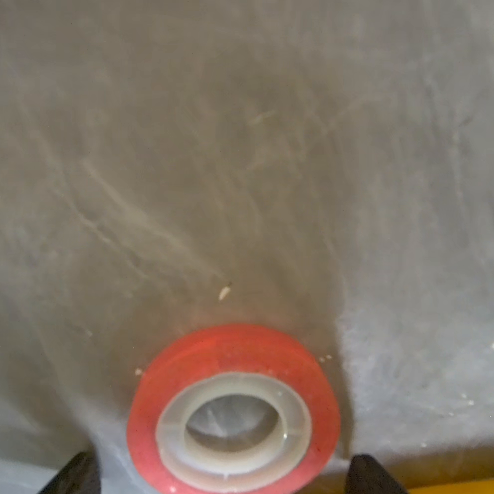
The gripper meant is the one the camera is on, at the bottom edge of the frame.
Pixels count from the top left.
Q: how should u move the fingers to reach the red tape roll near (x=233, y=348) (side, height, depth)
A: Right: 0.4 cm, up: 4.0 cm, forward: 0.2 cm
